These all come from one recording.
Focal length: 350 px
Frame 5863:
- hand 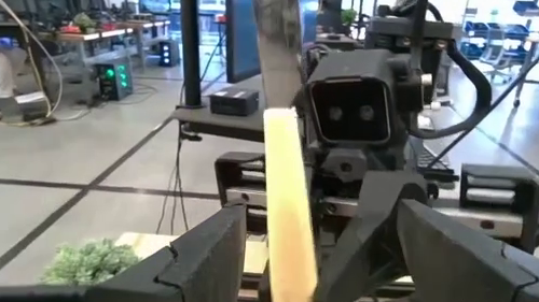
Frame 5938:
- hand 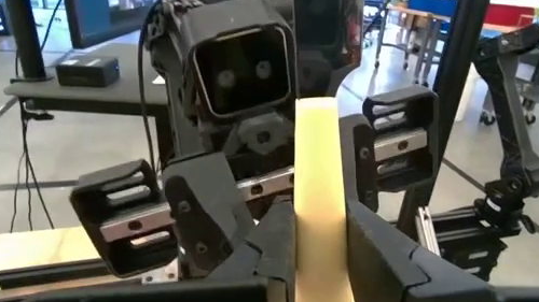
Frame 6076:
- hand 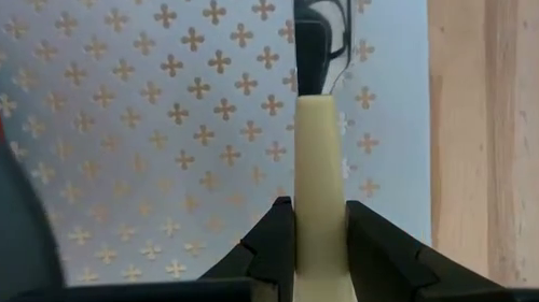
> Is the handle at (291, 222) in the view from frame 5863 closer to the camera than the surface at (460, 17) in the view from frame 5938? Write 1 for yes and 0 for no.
1
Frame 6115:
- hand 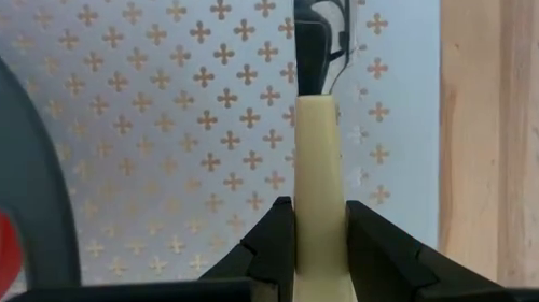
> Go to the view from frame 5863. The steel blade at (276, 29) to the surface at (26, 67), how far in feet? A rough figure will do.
16 ft
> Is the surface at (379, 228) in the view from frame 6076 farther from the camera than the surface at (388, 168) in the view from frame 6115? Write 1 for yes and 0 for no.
0
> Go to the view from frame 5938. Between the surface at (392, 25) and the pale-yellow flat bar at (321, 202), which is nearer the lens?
the pale-yellow flat bar at (321, 202)
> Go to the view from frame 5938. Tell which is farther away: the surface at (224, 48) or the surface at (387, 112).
the surface at (387, 112)
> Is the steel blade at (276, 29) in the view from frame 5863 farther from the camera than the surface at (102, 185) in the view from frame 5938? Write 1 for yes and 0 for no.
0
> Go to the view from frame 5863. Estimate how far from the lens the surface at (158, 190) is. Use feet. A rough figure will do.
8 ft
